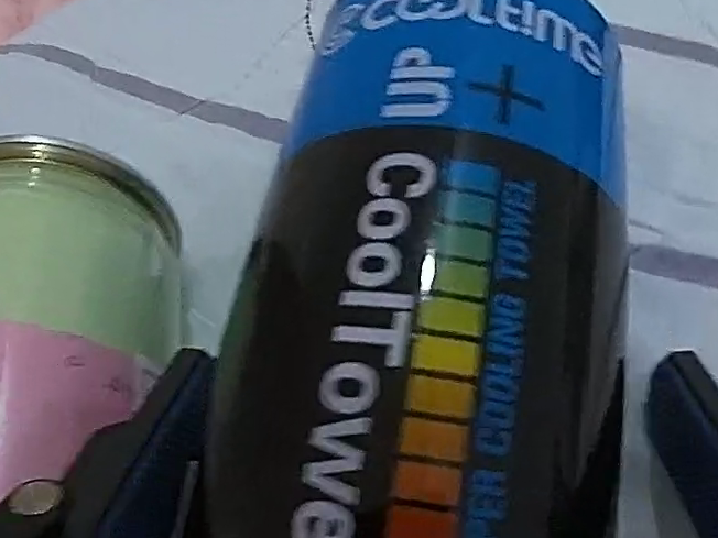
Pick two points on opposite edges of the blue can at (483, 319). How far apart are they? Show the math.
Actual size ≈ 5.4 cm
Opposite edges: (246, 267), (622, 350)
Apparent size = √((622 − 246)² + (350 − 267)²) = 385 px
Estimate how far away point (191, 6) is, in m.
0.24
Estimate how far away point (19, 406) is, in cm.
9.0
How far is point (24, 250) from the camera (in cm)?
10.9
